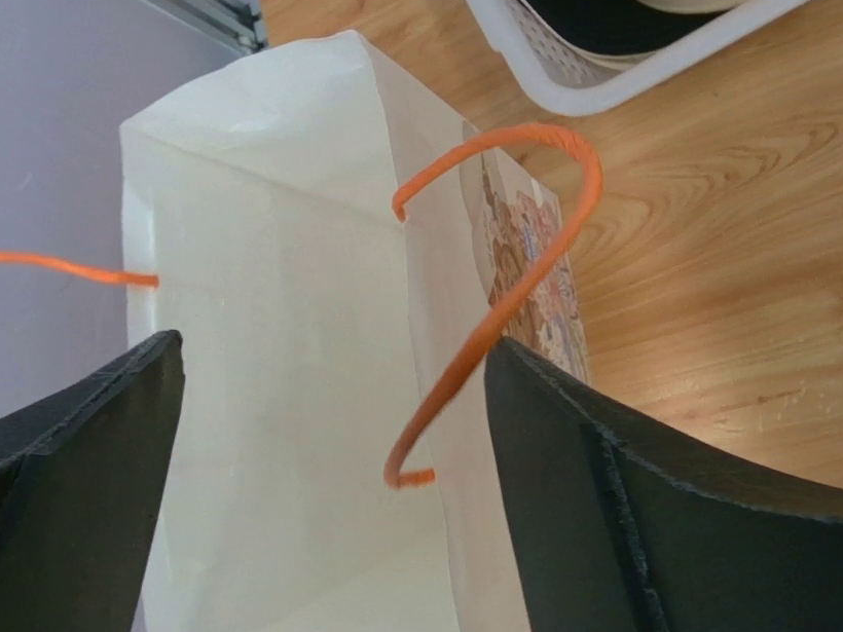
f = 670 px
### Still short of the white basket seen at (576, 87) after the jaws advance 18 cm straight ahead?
yes

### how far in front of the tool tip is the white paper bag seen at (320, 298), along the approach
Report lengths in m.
0.14

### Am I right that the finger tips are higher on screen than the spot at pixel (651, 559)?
yes

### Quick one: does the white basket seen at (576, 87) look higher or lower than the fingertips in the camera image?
higher

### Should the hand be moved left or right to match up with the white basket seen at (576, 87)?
right

